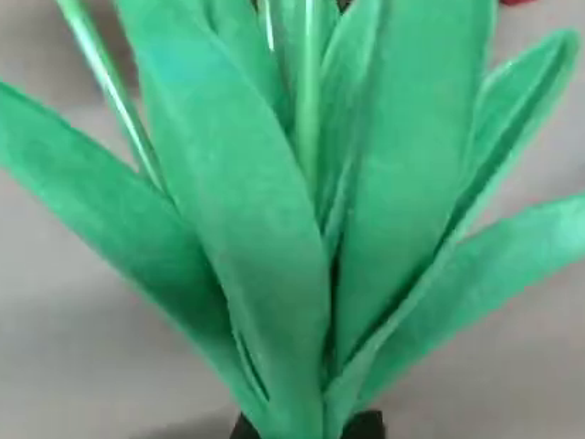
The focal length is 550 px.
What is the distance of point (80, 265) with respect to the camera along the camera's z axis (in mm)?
204

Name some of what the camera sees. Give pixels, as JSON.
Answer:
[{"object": "leaves", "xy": [302, 208]}]

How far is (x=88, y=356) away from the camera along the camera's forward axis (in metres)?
0.202

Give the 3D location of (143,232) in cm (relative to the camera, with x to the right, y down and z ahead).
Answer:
(-3.2, 0.3, 12.3)

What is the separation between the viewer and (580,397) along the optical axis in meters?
0.203

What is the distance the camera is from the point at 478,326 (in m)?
0.204

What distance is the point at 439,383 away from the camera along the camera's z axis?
203 mm

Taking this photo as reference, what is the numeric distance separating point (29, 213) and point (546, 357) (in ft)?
0.660

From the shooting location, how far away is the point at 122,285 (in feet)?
0.668

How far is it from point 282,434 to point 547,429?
137 millimetres

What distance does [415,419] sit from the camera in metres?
0.202

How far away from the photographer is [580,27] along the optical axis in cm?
21.1

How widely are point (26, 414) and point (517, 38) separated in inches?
9.08

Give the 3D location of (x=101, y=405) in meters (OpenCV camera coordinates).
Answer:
(-0.069, 0.068, 0.201)
